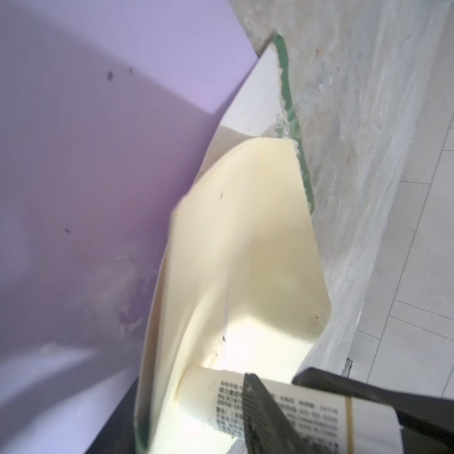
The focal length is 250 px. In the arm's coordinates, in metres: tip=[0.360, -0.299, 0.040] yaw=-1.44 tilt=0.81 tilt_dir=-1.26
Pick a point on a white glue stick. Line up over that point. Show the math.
White glue stick: at (346, 424)
Spot straight below the gripper: (150, 348)
Error right in the picture ~ 0.035 m
Error up in the picture ~ -0.012 m
Picture right, in the arm's axes = (cos(yaw), sin(yaw)) = (cos(-1.44), sin(-1.44)) = (0.130, -0.991)
Picture up, in the arm's axes = (-sin(yaw), cos(yaw)) = (0.991, 0.130)
Move = error right * picture right + error up * picture up = 0.035 * (0.130, -0.991) + (-0.012) * (0.991, 0.130) = (-0.007, -0.036) m
Goal = tip + move = (0.360, -0.299) + (-0.007, -0.036) = (0.353, -0.335) m
Distance to move = sqrt((-0.007)**2 + (-0.036)**2) = 0.037 m
Lined up before the move (within 0.02 m)? 0.037 >= 0.02, so no
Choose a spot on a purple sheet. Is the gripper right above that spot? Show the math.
Purple sheet: at (94, 90)
Spot straight below the gripper: (150, 348)
Error right in the picture ~ -0.014 m
Error up in the picture ~ 0.093 m
Picture right, in the arm's axes = (cos(yaw), sin(yaw)) = (cos(-1.44), sin(-1.44)) = (0.130, -0.991)
Picture up, in the arm's axes = (-sin(yaw), cos(yaw)) = (0.991, 0.130)
Move = error right * picture right + error up * picture up = -0.014 * (0.130, -0.991) + 0.093 * (0.991, 0.130) = (0.090, 0.026) m
Goal = tip + move = (0.360, -0.299) + (0.090, 0.026) = (0.450, -0.273) m
Distance to move = sqrt(0.090**2 + 0.026**2) = 0.094 m
Lined up (within 0.02 m)? 0.094 >= 0.02, so no
